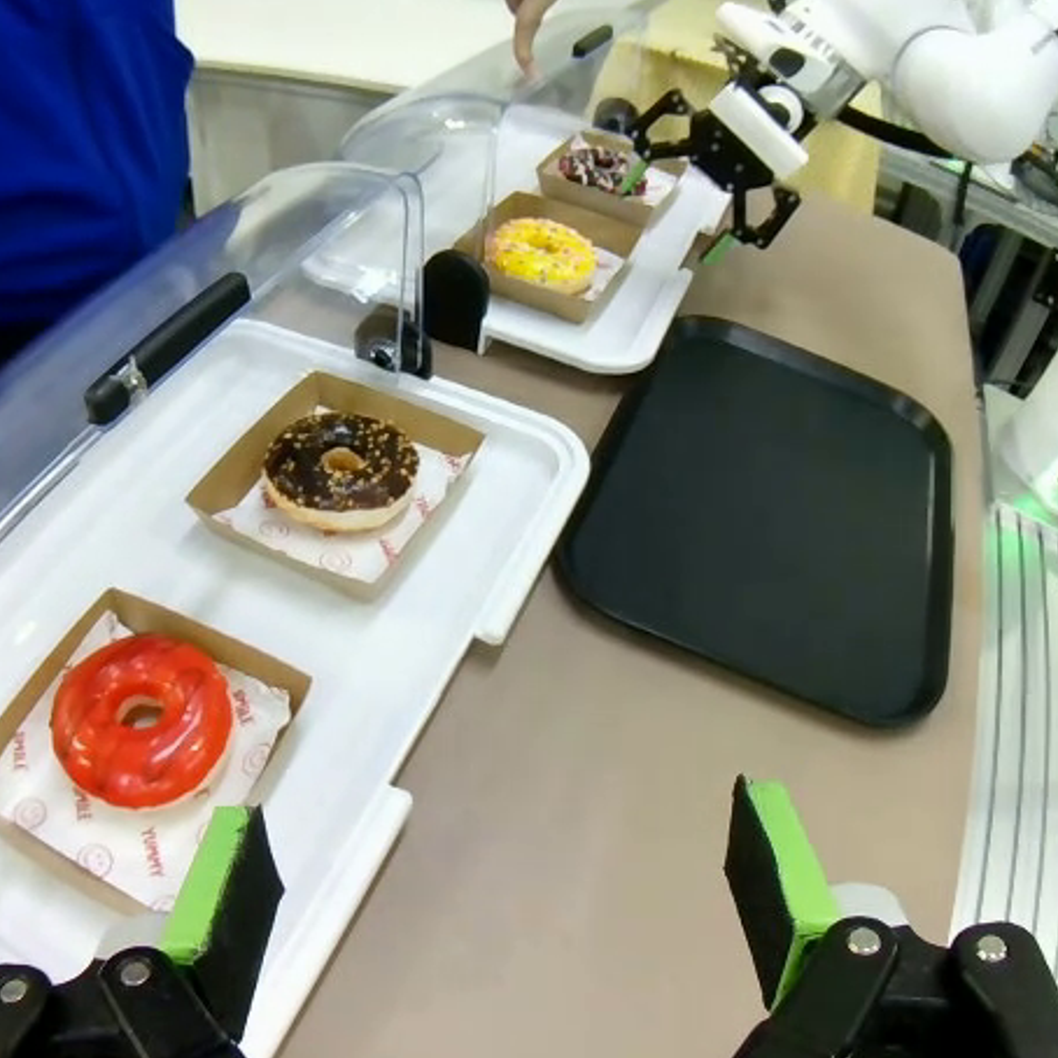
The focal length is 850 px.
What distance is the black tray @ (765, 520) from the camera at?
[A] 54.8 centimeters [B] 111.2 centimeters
A
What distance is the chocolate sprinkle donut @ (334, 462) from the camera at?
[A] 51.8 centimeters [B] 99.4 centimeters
A
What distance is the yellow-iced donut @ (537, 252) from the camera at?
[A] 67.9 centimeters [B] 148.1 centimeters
A
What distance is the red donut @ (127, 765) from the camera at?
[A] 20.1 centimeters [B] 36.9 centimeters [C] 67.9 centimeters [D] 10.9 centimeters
B
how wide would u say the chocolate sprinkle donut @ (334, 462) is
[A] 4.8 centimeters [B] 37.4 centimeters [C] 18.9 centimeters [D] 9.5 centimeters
D
